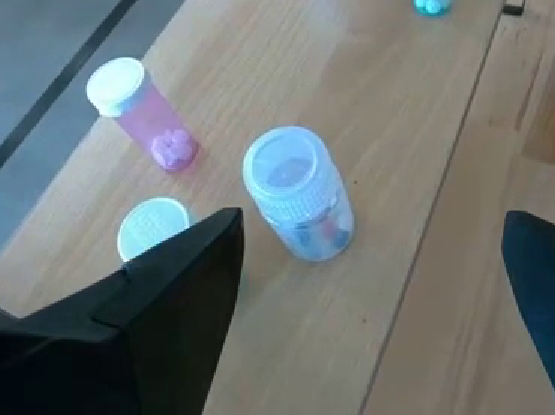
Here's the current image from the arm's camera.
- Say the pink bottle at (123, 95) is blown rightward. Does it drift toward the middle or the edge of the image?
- The middle
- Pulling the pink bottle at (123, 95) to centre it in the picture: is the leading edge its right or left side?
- Right
